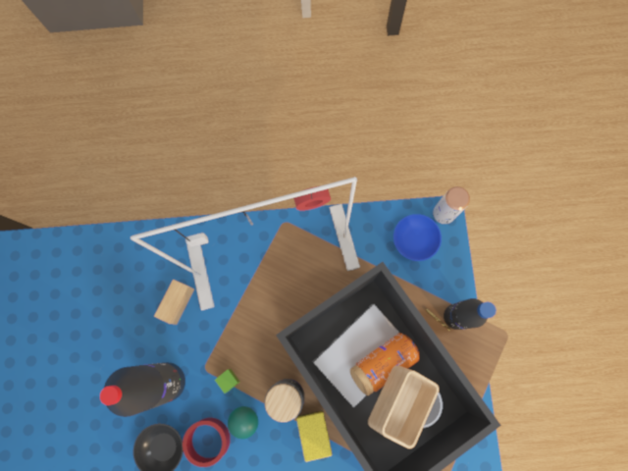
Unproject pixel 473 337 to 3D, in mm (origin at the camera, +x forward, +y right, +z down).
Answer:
(1150, 364, 232)

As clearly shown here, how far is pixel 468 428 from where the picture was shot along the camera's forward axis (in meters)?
1.008

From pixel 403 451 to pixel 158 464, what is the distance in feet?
1.759

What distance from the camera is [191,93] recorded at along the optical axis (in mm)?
2076

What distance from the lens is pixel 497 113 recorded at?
2028mm

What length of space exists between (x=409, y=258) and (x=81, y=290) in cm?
77.5

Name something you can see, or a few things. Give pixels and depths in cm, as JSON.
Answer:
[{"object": "bottle", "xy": [142, 388], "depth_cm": 90.2}, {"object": "jar", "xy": [384, 363], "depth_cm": 100.6}]

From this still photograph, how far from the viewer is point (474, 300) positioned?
1013mm

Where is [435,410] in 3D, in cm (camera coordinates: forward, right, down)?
(104.5, 25.1, 36.3)

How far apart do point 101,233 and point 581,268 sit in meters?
1.663

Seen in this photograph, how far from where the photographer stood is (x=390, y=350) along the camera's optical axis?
102.1 centimetres

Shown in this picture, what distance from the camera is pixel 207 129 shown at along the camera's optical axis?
2.041 meters

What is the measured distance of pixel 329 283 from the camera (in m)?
1.184

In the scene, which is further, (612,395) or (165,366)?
(612,395)

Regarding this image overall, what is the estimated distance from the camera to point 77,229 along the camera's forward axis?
1225 mm

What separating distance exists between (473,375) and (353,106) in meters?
1.257

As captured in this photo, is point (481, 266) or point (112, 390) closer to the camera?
point (112, 390)

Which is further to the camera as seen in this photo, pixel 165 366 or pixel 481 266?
pixel 481 266
